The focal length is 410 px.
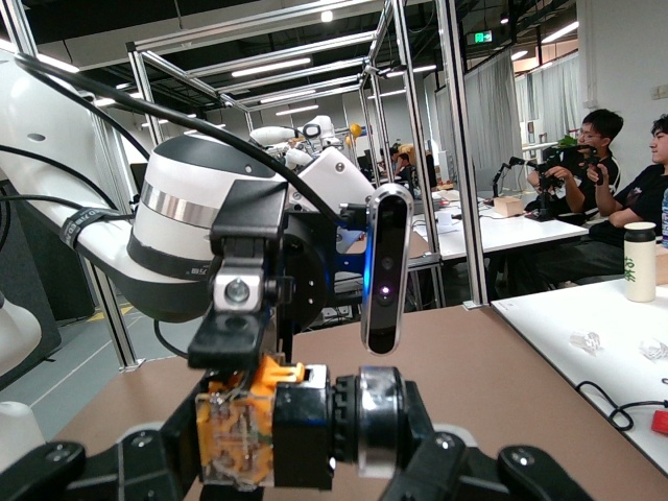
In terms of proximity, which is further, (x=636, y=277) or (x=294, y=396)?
(x=636, y=277)

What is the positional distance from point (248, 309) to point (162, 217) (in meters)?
0.16

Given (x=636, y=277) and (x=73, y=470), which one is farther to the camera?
(x=636, y=277)

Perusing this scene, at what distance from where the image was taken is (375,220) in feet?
0.65

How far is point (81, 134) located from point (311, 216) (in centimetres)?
30.9

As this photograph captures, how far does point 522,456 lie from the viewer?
0.10 m

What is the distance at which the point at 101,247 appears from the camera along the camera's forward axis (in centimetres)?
32.5

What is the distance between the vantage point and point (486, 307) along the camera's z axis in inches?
49.63

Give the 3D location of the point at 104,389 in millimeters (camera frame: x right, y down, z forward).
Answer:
(-692, 412, 1196)

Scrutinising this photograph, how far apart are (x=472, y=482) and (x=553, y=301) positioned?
127.5 cm

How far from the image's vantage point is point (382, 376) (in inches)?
5.32

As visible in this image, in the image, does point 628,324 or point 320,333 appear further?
point 320,333

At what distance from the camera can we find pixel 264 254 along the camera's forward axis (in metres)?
0.15

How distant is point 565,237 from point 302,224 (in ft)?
6.75

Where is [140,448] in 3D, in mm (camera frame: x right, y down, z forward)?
(-53, 53, 108)

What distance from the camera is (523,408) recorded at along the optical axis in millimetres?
780

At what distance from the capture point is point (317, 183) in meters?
0.28

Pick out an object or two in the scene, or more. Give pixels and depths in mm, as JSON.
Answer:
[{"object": "switch", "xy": [282, 423], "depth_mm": 121}]
